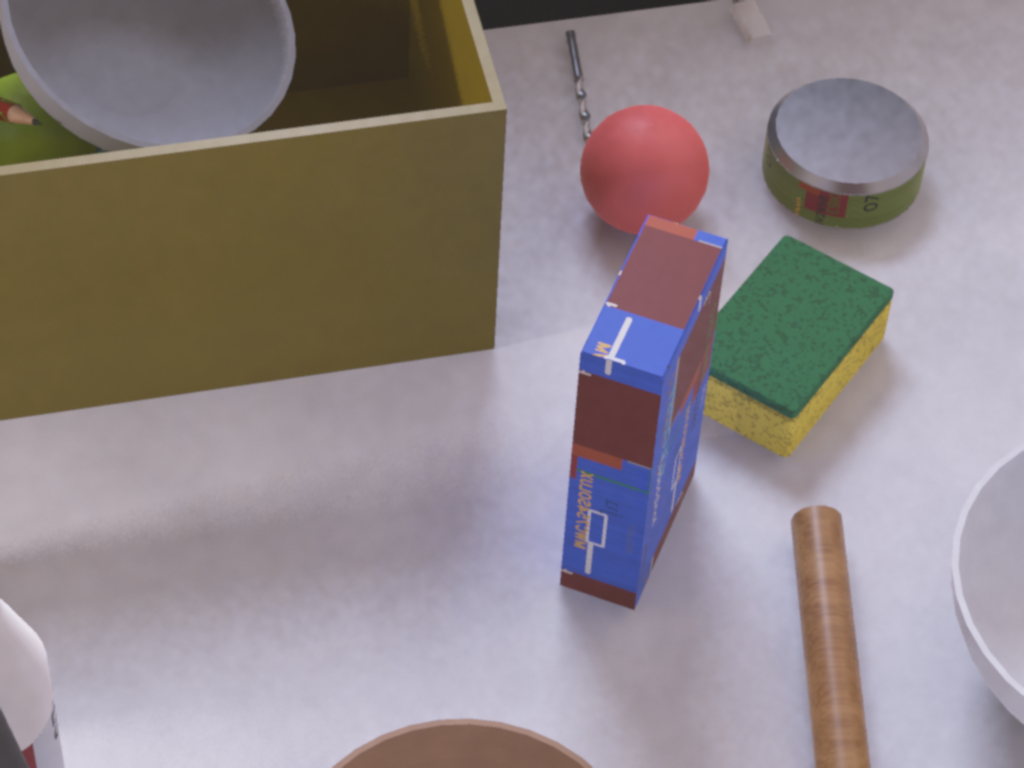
I want to know how far the can @ (x=844, y=153) is from the camera. Roughly is fine.
~1.5 m
How far is the ball @ (x=644, y=167) from where the picture was taken? Roughly is fine.
~1.4 m
Could you tell me how far apart the spot at (x=110, y=762) and the can @ (x=844, y=153) really are? Roughly is fine.
~0.5 m
Is the gap between the camera and the box @ (x=640, y=409) smaller than 0.5 m?
no
Between the spot at (x=31, y=508) and the ball @ (x=644, y=167), what's the distance? Roughly is fine.
~0.3 m
